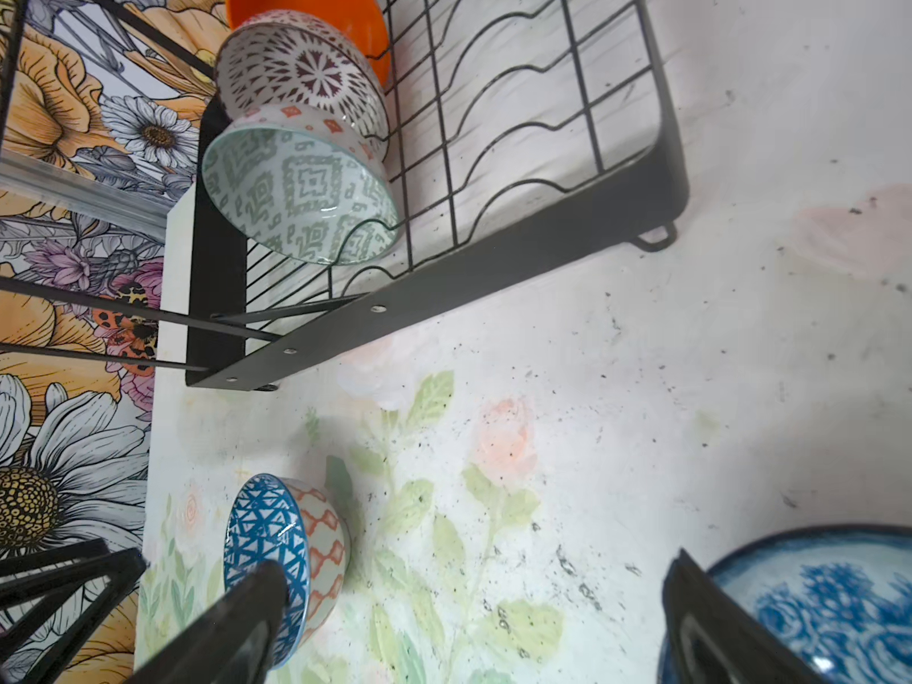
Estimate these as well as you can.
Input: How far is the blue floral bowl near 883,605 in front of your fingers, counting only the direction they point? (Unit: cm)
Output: About 1.4 cm.
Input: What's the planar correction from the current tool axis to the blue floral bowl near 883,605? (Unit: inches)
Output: 5.3 in to the right, then 1.3 in down.
